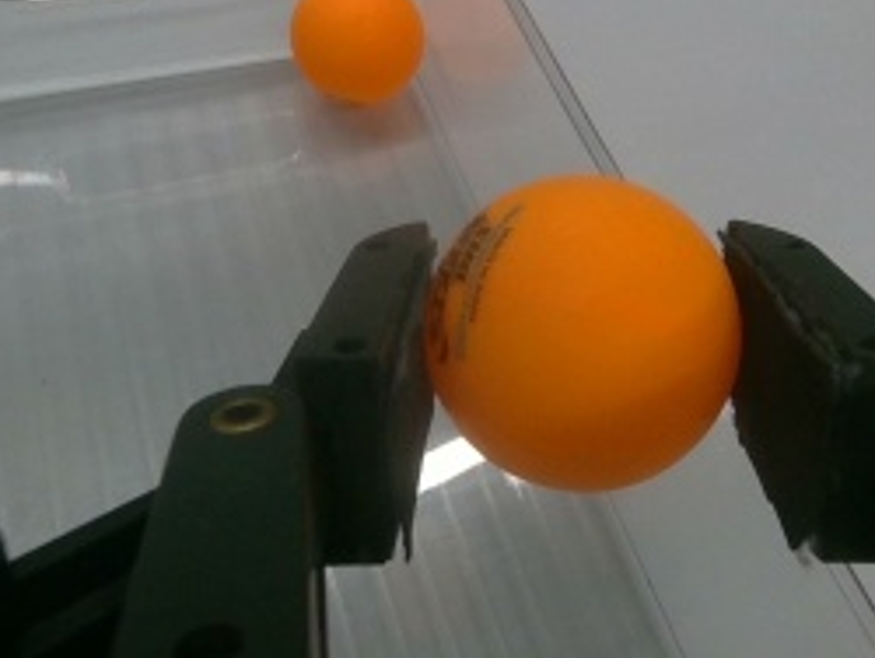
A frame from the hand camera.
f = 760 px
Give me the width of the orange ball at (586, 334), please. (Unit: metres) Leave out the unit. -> 0.033
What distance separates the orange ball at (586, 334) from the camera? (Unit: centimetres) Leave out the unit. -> 7.1
